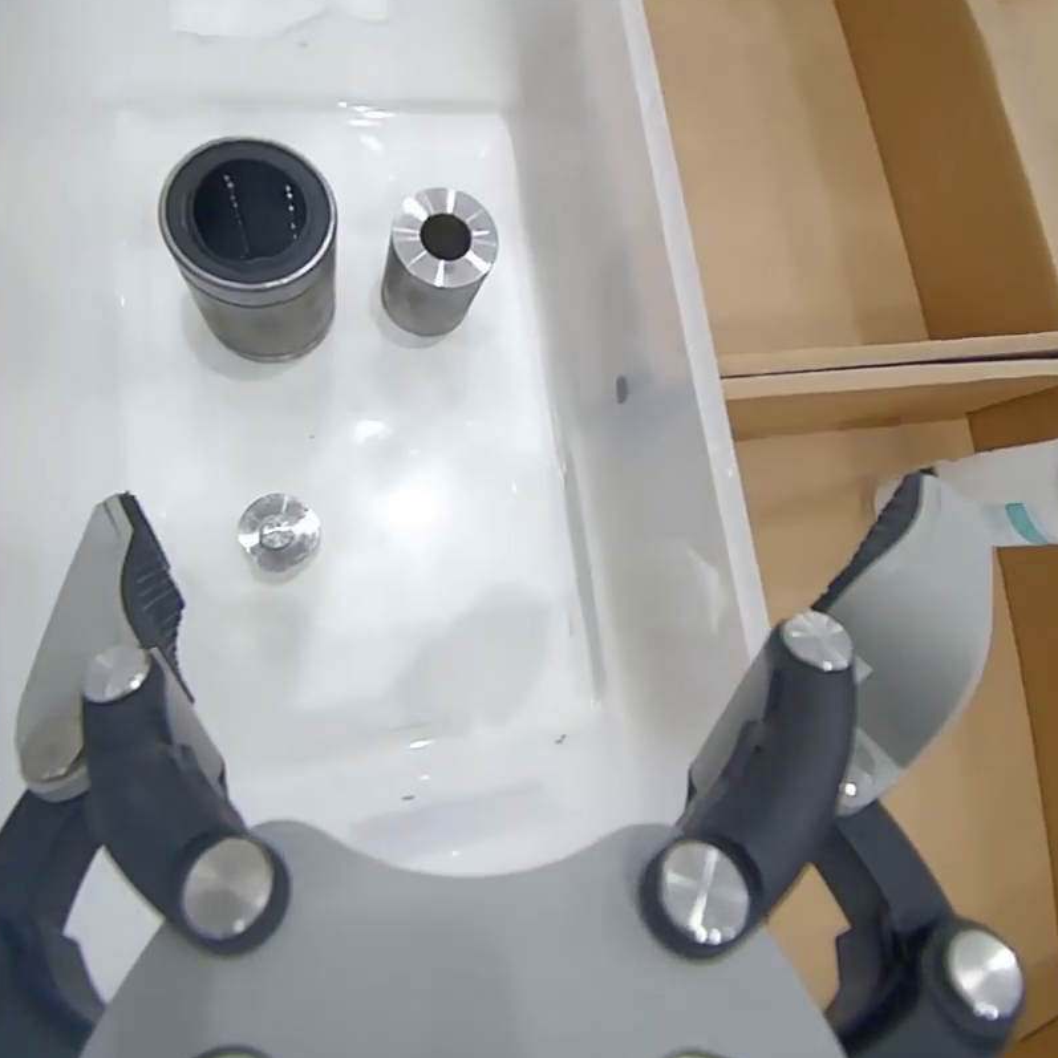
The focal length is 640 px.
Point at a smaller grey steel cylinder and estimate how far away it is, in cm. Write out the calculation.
Location: (442, 247)
Edge pixels: (388, 253), (489, 271)
Size in the image = √((489 − 388)² + (271 − 253)²) = 103 px
Physical size ≈ 3.5 cm
Distance = focal length × physical size ÷ size in the image = 640 × 3.5 ÷ 103 = 21.7 cm
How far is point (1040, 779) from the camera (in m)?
0.297
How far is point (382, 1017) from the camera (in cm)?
5.0
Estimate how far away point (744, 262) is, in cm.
30.6
